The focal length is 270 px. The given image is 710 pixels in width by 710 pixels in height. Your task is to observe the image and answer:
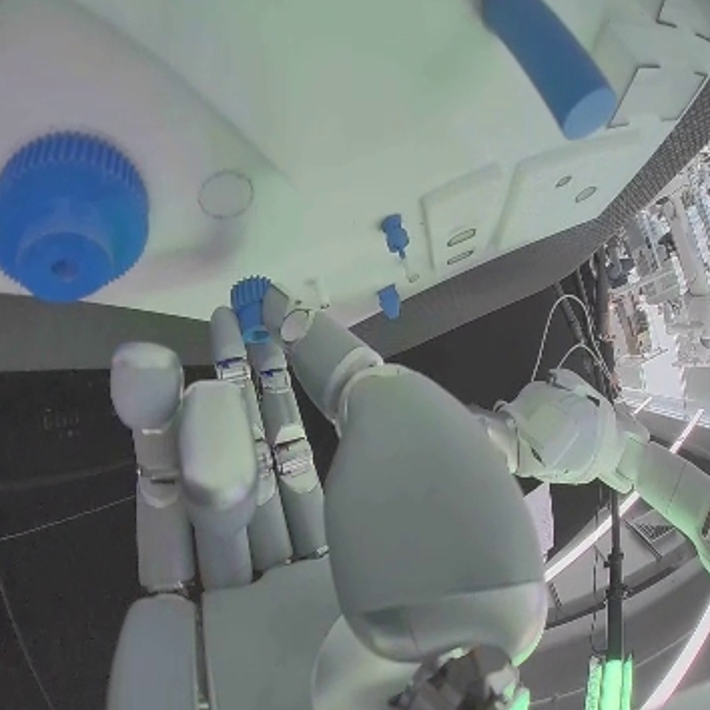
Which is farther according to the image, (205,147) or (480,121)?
(480,121)

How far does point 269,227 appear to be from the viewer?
130 millimetres

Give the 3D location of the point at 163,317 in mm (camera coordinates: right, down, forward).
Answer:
(-129, -24, 156)

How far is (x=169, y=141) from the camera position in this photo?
0.067m

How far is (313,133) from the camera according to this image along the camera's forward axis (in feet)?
0.263

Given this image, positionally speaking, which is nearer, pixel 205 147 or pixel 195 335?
pixel 205 147

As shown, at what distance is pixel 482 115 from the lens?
0.101 meters

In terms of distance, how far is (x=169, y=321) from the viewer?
0.164 meters

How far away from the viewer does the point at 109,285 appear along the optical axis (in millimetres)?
103

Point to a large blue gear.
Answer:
(67,215)

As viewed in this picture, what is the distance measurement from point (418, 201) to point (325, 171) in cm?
7.4

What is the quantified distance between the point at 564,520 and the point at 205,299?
1.608 m

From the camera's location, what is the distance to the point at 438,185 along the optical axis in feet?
0.473

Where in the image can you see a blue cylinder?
[548,53]

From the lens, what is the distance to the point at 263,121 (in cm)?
6.8

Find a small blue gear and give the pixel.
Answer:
(253, 295)

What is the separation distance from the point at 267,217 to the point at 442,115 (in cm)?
8.7

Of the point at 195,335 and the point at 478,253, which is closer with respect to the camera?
the point at 195,335

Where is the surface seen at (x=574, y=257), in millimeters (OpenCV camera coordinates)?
(391, -150, 388)

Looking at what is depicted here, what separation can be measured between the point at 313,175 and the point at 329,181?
0.013 m
